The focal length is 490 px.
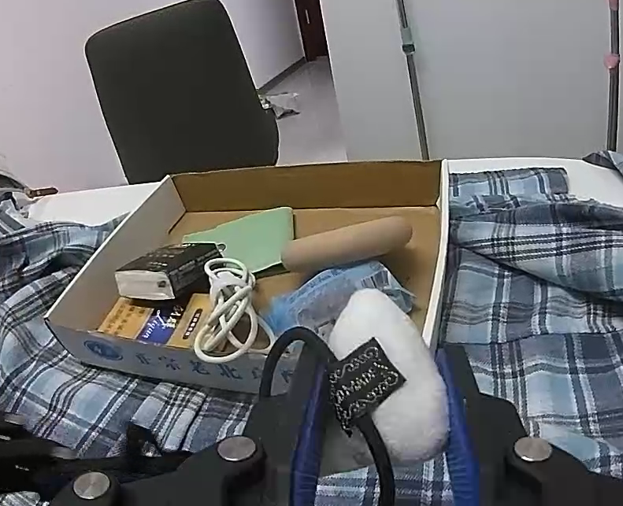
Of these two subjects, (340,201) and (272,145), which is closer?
(340,201)

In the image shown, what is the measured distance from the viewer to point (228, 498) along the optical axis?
0.07 metres

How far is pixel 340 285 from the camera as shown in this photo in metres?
0.26

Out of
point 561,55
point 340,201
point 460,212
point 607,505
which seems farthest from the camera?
point 561,55

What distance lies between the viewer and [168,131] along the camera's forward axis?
1.11 metres

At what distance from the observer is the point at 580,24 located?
1.04 meters

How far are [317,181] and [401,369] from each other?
28.2cm

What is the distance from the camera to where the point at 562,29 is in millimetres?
1066

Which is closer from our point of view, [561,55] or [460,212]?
[460,212]

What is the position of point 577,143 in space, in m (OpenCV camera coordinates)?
(0.772, -0.320, 1.236)

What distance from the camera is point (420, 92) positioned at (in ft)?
4.36

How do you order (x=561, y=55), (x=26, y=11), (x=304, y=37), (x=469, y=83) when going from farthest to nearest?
(x=304, y=37)
(x=26, y=11)
(x=469, y=83)
(x=561, y=55)

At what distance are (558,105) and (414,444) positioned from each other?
1.36m

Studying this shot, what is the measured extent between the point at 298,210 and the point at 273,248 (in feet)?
0.19

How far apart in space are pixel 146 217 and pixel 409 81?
112.6cm

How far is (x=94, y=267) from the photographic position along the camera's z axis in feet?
1.08

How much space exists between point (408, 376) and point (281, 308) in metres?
0.16

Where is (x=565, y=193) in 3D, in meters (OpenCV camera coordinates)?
(0.207, -0.048, 0.355)

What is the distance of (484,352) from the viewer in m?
0.24

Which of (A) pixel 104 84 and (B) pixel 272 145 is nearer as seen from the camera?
(A) pixel 104 84

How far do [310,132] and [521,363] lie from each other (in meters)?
2.59

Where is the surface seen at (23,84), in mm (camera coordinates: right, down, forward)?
(-1218, -667, 1661)

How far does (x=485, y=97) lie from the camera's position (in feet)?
4.16
